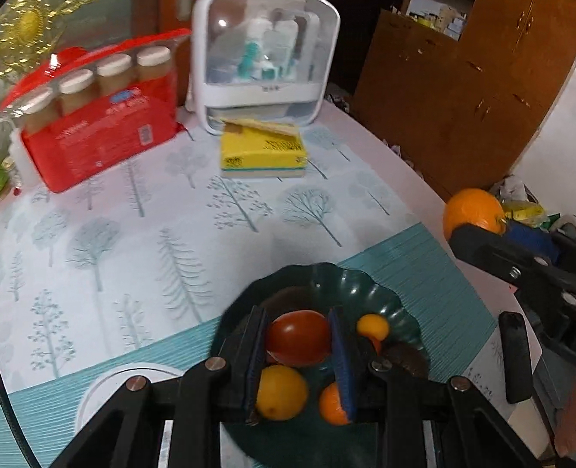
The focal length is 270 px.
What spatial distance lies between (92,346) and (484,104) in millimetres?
1906

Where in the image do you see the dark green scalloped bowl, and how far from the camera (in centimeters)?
[399, 307], 28.8 centimeters

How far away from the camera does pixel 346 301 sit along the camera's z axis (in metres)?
0.30

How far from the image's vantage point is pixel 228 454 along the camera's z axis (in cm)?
18.7

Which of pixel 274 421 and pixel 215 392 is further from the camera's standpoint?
pixel 274 421

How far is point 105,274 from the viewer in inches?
11.01

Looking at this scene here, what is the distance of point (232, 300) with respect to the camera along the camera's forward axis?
0.29m

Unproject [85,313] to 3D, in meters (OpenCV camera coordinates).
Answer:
(-0.249, 0.093, 0.244)

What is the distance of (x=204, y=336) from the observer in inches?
10.29

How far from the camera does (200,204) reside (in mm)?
371

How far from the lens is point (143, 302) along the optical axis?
0.27 metres

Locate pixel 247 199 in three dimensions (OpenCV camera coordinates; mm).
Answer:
(-60, -51, 388)

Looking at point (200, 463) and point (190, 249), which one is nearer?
point (200, 463)

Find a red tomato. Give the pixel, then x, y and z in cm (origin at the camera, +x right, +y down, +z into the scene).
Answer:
(298,337), at (0.4, 4.3, 10.4)

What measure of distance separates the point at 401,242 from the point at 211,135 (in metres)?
0.40

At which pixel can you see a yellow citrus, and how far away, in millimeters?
(281, 392), 194 millimeters

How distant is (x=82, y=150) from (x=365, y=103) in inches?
84.09

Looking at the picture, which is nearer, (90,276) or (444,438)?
(444,438)

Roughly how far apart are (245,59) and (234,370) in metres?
0.49

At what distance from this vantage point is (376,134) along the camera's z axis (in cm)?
200.9
